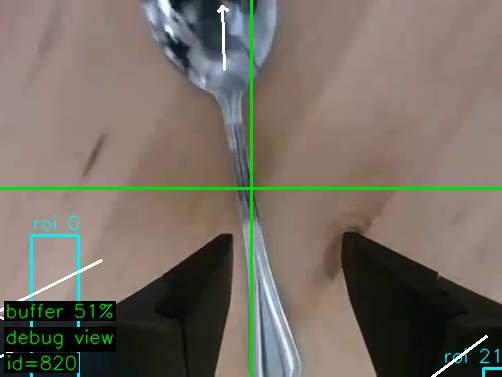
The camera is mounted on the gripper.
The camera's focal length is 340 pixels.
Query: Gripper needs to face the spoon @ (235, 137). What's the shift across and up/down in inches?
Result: Aiming the tool tip at the spoon @ (235, 137) without moving forward requires 0.7 inches to the left and 1.3 inches up.
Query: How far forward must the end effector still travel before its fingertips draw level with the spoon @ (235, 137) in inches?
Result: In the gripper's forward direction, the gap from the tips to the spoon @ (235, 137) measures 0.6 inches.
